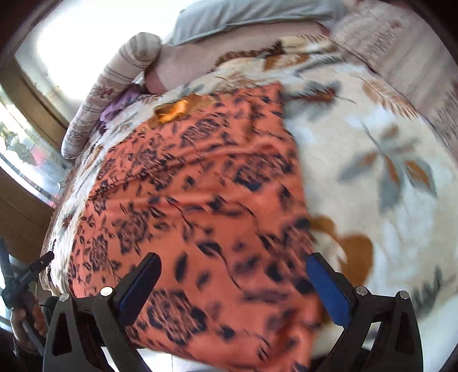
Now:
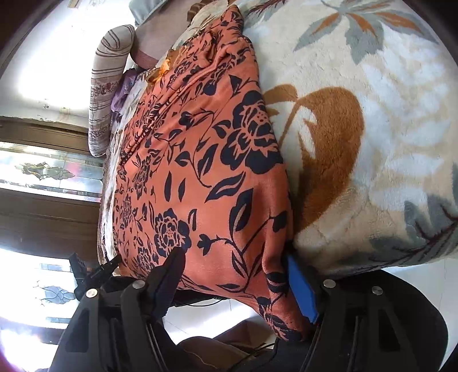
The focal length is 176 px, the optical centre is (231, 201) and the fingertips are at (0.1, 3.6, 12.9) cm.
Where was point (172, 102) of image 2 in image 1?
[187, 161]
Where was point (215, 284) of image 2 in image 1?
[225, 363]
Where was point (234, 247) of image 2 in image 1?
[265, 343]
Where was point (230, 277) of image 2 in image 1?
[249, 360]
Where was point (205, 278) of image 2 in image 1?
[214, 358]
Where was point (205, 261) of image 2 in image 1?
[222, 346]
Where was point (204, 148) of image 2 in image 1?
[244, 252]
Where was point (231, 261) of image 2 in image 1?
[256, 351]
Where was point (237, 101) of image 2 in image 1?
[286, 218]
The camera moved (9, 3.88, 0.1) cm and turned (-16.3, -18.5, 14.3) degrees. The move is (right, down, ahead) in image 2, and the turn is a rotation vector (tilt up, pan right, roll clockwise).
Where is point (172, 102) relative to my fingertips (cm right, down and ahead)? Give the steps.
In image 1: (187, 161)
Lens distortion: too large to triangulate
Depth by eye ~ 25.0 cm
Right of the camera ~ -10.0 cm
Down from the camera ~ -16.7 cm
Offset = (right, down, depth) - fingertips = (-10.0, -16.7, 25.0) - (0.1, 3.6, 12.9) = (-10.1, -20.3, 12.1) cm
Between the fingers? no
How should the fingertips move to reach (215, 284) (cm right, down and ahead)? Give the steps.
In image 1: (225, 363)
Lens distortion: too large to triangulate
Depth by eye ~ 15.0 cm
Right of the camera ~ -1.5 cm
Down from the camera ~ 7.7 cm
Offset = (right, down, depth) - fingertips = (-1.5, 7.7, 15.0) - (0.1, 3.6, 12.9) = (-1.6, 4.1, 2.1) cm
Between the fingers? no
